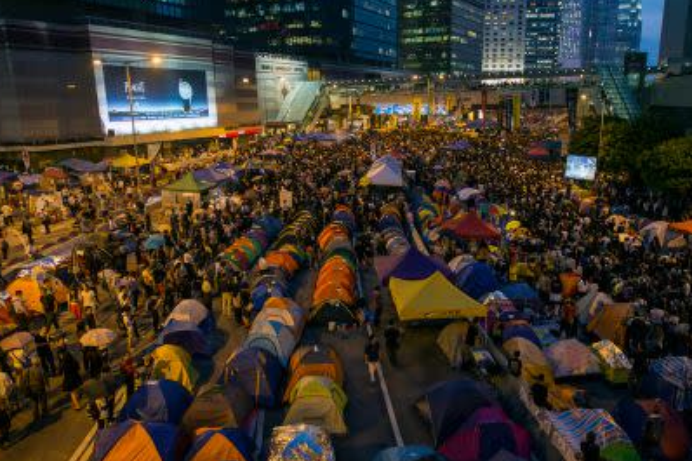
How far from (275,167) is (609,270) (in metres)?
33.3

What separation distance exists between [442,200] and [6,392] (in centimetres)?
2534

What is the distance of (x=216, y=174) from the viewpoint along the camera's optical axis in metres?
32.4

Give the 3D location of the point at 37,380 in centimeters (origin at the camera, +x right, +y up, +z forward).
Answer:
(-707, -345, 1264)

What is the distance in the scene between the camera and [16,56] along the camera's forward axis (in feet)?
149

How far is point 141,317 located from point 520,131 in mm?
69720

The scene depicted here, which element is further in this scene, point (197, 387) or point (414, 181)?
point (414, 181)

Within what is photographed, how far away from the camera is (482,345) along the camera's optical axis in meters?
14.5

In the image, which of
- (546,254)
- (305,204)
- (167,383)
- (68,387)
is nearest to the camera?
(167,383)

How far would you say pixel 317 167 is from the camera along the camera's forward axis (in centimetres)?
4340

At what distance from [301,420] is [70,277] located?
1274 centimetres

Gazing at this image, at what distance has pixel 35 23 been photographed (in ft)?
151

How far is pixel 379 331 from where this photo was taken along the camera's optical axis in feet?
55.7

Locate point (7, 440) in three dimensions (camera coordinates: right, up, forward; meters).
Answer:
(-7.29, -4.57, 11.96)

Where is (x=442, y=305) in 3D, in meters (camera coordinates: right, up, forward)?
(2.80, -2.14, 14.51)

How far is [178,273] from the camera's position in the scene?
1977 cm

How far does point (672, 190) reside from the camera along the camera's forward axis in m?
27.7

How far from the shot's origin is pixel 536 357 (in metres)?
12.6

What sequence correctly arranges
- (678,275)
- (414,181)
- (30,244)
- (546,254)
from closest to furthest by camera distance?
(678,275) < (546,254) < (30,244) < (414,181)

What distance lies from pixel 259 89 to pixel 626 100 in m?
49.7

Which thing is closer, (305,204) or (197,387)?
(197,387)

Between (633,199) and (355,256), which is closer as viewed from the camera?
(355,256)

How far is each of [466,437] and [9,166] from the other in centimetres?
4913
